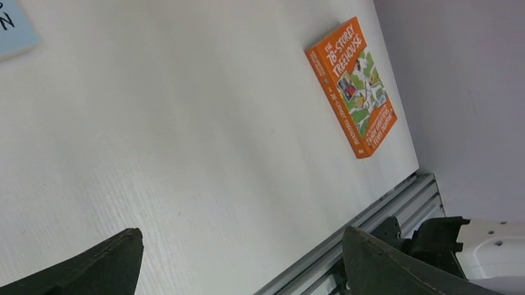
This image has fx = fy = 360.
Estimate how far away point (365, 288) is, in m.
0.120
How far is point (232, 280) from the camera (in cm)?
40.9
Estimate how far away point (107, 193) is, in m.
0.329
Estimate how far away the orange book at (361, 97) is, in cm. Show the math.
Physical size ≈ 19.6 cm
Edge pixels: (330, 34), (382, 140)
Size in the image = sqrt((382 - 330)^2 + (140 - 34)^2) = 118 px
Depth = focal length * physical size / size in the image = 360 * 19.6 / 118 = 59.8 cm
